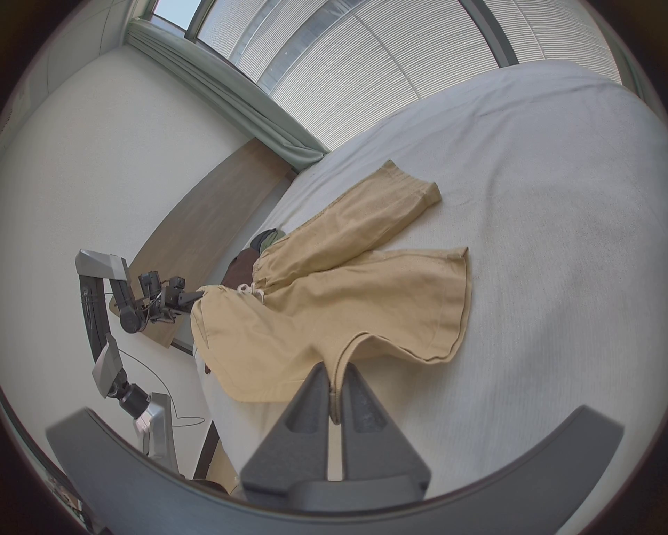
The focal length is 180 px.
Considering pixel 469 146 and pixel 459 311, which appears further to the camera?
pixel 469 146

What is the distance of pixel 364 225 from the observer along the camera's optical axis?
254 millimetres

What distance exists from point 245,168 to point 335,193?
961 millimetres

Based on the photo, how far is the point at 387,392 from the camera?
13.3cm

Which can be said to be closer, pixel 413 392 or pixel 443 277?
pixel 413 392

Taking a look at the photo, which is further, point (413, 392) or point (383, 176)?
point (383, 176)

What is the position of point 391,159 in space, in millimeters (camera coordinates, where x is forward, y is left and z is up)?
(366, -136, 251)

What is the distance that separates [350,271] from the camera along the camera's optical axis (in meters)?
0.240

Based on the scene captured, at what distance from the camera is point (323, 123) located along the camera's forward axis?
1.077m

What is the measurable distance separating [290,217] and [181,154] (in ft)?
3.152

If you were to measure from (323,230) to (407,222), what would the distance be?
0.584ft

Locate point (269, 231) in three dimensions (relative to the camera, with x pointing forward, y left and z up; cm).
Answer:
(65.3, 23.9, 14.0)

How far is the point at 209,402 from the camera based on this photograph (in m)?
0.338

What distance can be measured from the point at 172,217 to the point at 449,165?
1.212 metres

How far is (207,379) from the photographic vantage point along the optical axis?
16.45 inches

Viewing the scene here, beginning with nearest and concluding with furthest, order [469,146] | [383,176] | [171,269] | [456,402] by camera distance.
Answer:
[456,402] → [469,146] → [383,176] → [171,269]

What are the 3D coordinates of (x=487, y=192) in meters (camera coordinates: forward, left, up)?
(0.169, -0.192, 0.094)

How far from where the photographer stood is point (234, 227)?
3.278ft

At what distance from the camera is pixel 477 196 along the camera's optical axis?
0.582ft

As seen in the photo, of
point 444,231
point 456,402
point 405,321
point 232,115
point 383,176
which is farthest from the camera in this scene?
point 232,115

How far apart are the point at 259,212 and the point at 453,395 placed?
125.1 centimetres

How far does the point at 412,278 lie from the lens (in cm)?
17.0

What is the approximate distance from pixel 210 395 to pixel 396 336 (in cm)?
50.7
